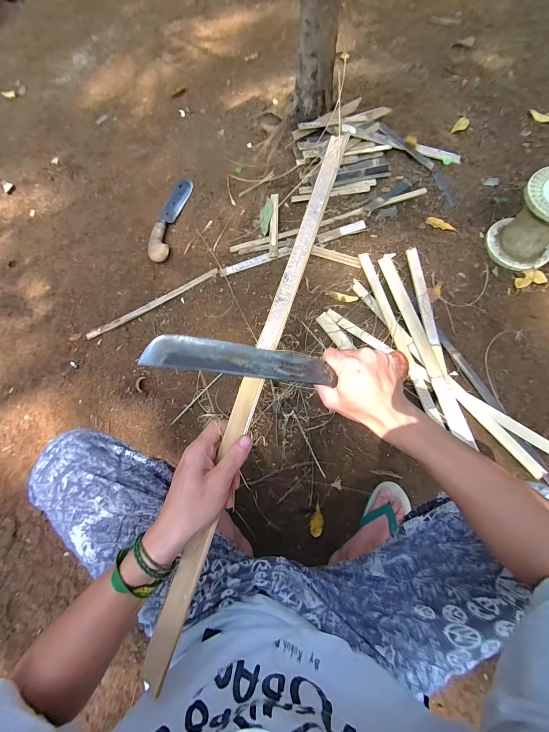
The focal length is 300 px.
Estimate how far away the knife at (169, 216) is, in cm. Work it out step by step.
Opposite edges: (183, 179), (153, 262)
Real size across the line of sight ≈ 32.2 cm
Apparent size = √((183 − 153)² + (262 − 179)²) = 88 px
Distance = focal length × real size ÷ apparent size = 300 × 32.2 ÷ 88 = 109.8 cm
